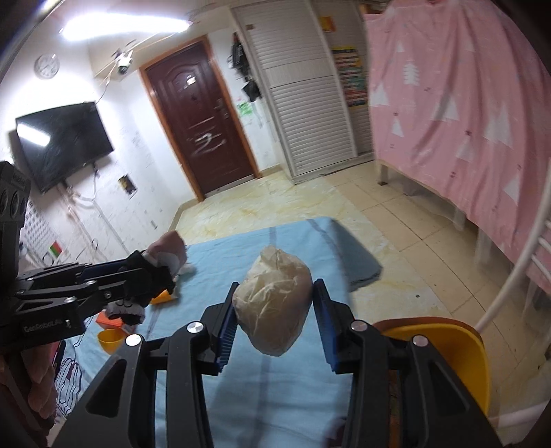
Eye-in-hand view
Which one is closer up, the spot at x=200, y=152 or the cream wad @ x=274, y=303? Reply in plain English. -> That's the cream wad @ x=274, y=303.
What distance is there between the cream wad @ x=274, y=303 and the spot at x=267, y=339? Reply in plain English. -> Straight line: 2.0 centimeters.
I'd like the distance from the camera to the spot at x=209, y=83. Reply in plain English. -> 191.7 centimeters or so.
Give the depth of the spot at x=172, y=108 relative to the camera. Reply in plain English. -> It's 197.2 centimeters away.
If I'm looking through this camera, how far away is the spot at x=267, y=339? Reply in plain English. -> I'd say 8.9 centimeters.
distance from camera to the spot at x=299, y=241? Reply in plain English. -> Approximately 26.8 centimeters.
